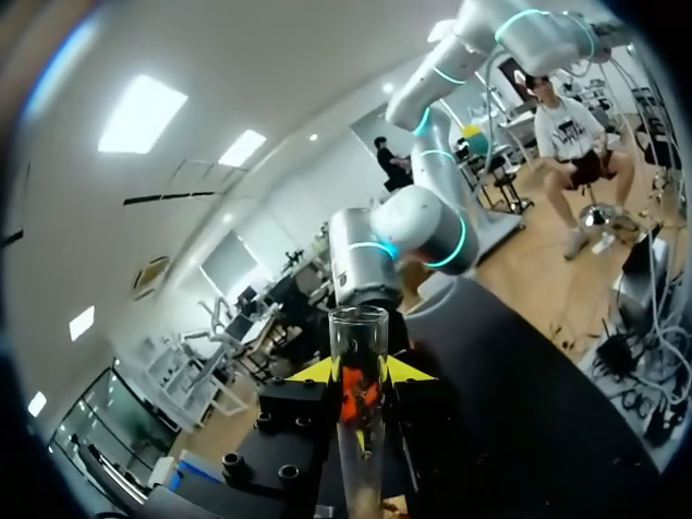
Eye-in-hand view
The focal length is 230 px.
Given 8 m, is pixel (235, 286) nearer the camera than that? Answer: yes
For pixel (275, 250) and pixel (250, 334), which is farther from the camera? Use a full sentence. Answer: Of pixel (275, 250) and pixel (250, 334), the camera is farther from pixel (275, 250).
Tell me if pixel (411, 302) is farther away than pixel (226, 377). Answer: no
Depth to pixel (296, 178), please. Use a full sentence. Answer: By my estimate, pixel (296, 178) is 4.81 m from the camera.
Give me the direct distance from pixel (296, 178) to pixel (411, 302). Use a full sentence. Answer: Pixel (296, 178) and pixel (411, 302) are 3.87 m apart.
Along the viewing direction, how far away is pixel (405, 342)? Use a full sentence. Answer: In camera coordinates, pixel (405, 342) has a depth of 0.27 m.
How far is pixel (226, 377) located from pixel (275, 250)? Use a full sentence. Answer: The straight-line distance between pixel (226, 377) and pixel (275, 250) is 3.13 m.
